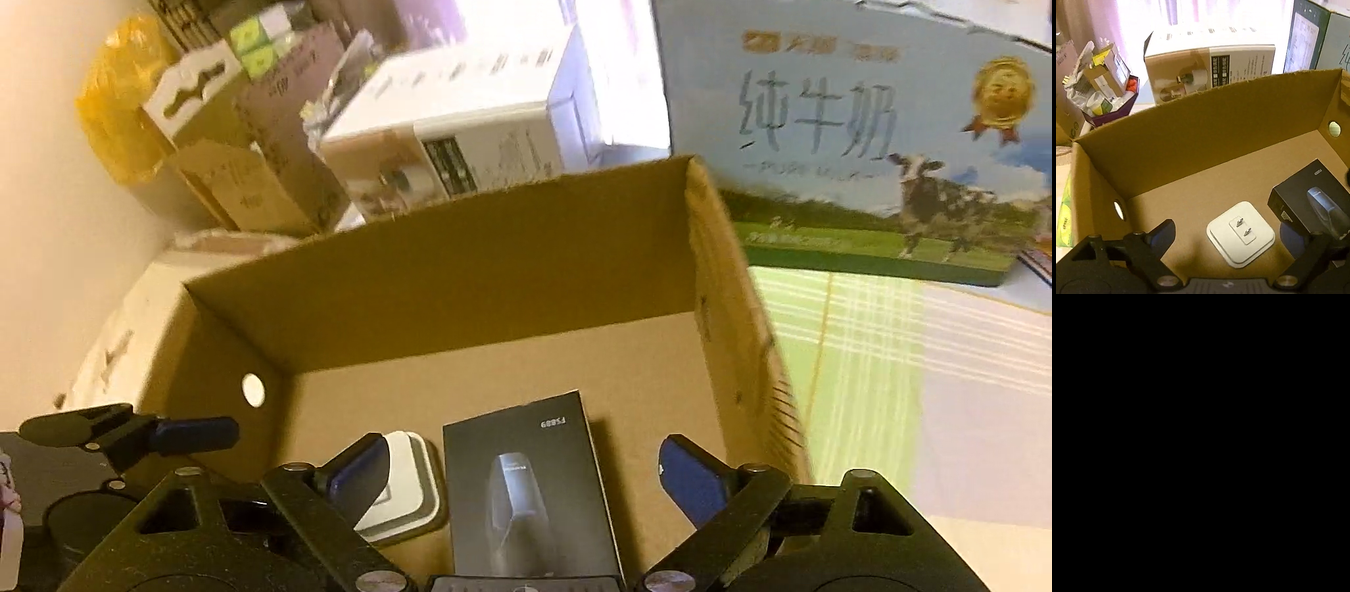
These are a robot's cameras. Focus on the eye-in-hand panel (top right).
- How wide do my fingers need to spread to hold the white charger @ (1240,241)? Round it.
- Approximately 2 in
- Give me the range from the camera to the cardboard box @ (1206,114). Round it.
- Approximately 8 in
